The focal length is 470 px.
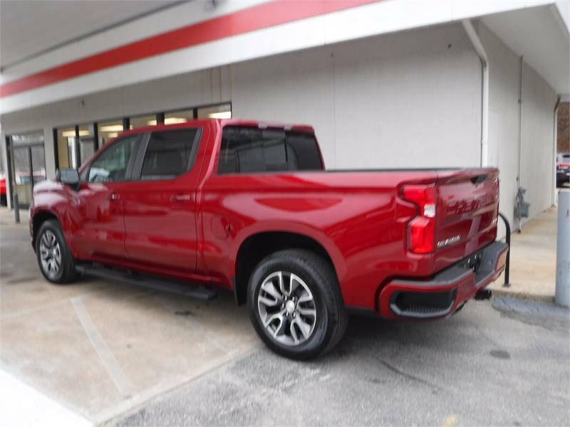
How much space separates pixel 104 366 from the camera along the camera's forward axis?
3.62m

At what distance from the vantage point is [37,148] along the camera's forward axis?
15.8m

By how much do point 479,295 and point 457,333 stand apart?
0.44 metres

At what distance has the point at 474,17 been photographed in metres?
5.84

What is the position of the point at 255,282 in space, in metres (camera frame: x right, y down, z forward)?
(-0.24, 0.55, 3.79)

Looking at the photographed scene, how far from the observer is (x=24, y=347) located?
4.01 meters

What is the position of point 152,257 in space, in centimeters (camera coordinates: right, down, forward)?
(-131, 43, 466)

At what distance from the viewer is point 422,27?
6.32m

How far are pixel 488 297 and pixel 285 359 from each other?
6.21 ft

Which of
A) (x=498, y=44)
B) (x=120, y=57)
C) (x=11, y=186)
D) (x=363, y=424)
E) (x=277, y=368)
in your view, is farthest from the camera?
(x=11, y=186)

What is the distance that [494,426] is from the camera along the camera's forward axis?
9.11ft

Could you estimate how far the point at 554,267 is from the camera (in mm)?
6160

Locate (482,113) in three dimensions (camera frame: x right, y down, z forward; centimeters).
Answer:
(278, -141, 667)

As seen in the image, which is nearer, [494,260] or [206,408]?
[206,408]

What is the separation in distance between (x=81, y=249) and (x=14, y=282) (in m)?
1.52

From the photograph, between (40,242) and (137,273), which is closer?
(137,273)

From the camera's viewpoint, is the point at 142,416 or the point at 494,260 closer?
the point at 142,416

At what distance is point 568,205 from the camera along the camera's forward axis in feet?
15.7

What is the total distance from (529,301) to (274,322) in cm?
299

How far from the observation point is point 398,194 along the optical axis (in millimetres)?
3025

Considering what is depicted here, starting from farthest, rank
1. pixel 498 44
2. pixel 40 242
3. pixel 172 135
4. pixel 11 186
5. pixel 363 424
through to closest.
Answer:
pixel 11 186
pixel 498 44
pixel 40 242
pixel 172 135
pixel 363 424

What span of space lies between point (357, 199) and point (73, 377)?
7.95 feet

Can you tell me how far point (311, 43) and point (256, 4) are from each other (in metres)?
1.38
